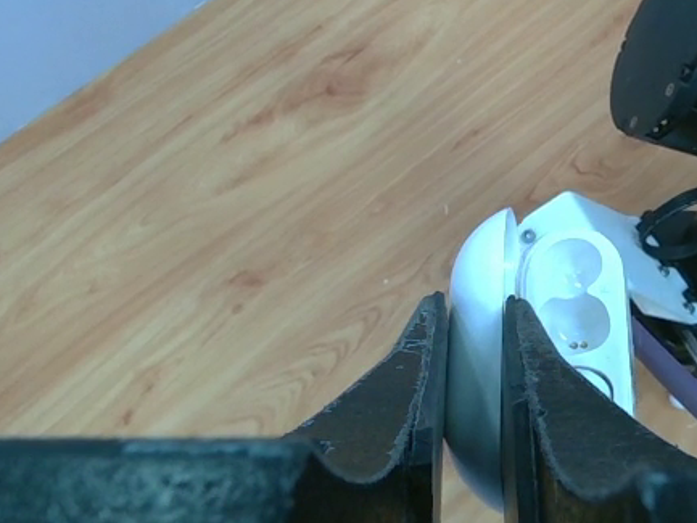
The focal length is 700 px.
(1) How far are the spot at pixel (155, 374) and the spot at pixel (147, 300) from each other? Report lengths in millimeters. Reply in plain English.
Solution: Looks like 55 millimeters.
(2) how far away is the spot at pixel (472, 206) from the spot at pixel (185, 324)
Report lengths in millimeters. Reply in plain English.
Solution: I get 210 millimeters.
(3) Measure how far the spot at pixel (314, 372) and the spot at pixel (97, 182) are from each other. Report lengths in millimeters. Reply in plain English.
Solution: Looks like 239 millimeters.
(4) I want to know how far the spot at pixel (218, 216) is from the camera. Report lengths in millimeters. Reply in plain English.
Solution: Around 529 millimeters.
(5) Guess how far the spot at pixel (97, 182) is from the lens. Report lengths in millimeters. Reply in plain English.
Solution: The depth is 571 millimeters.
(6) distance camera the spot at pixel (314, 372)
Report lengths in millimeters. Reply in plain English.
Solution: I'd say 463 millimeters.
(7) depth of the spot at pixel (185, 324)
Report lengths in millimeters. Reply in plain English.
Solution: Looks like 503 millimeters.
